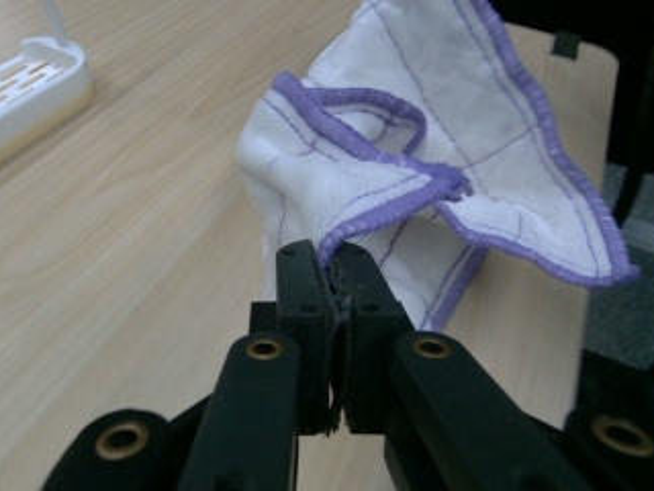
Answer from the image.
How far does the camera sit from the spot at pixel x=19, y=187, in millimeters? -> 237 mm
What's the z-distance of the spot at pixel x=558, y=348 from the camera, in millimeters? -> 215 mm
Could you estimate how far the spot at pixel x=95, y=285 is from the camera, in millimeters? -> 204 mm
Tell me how far it is between the spot at pixel x=558, y=348 and the spot at pixel x=133, y=449. Use millimeters. -> 208 mm
Of the spot at pixel x=601, y=136 and the spot at pixel x=415, y=350, which has the smaller depth? -> the spot at pixel x=415, y=350
depth of the spot at pixel x=464, y=367
Use millimeters. -> 70 mm
Quick one: depth of the spot at pixel x=133, y=449, in millimeters? -> 54 mm
How far do you reckon the spot at pixel x=19, y=187 is from the spot at pixel x=95, y=285, in millimeters? -> 89 mm
